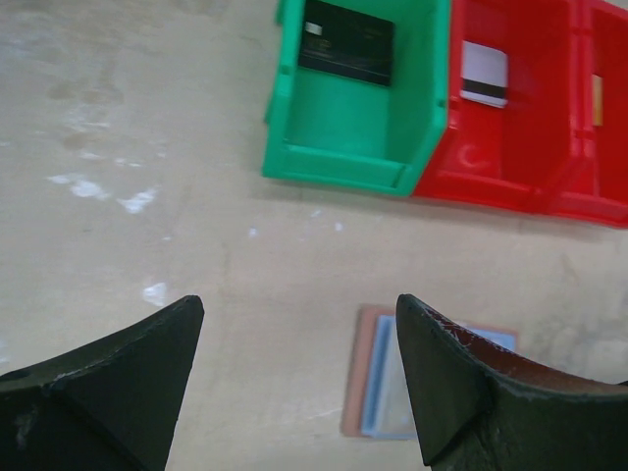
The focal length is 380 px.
[request] How much farther off is the spot at (385, 210) than the green bin at (334, 162) in centimetres?
[reply] 5.2 centimeters
[request] At what distance from the camera does the black card at (345, 41) appear in centimetres?
[reply] 33.2 centimeters
[request] Range to the spot at (145, 446) in centimetres?
[reply] 9.7 centimeters
[request] How much extra distance from the camera does the spot at (327, 58) have compared with the spot at (75, 206) in centimetres?
[reply] 5.5 centimeters
[request] Distance of the spot at (40, 327) from the lens in centimetres?
[reply] 25.8 centimeters
[request] Estimate the distance from the camera to the spot at (311, 281). In centimetres, please.
[reply] 31.0 centimeters
[request] The spot at (252, 316) — depth in centimetres?
[reply] 29.6 centimeters
